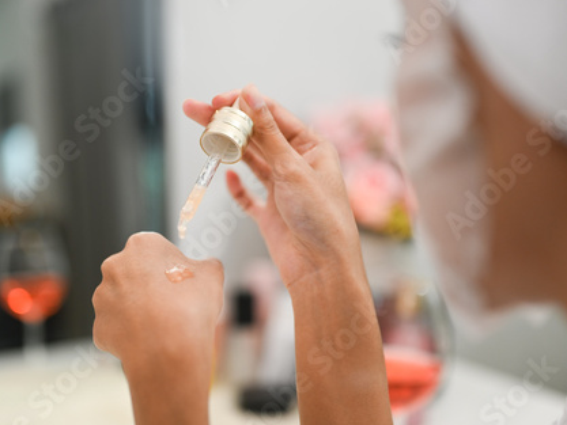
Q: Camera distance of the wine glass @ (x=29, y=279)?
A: 1167 mm.
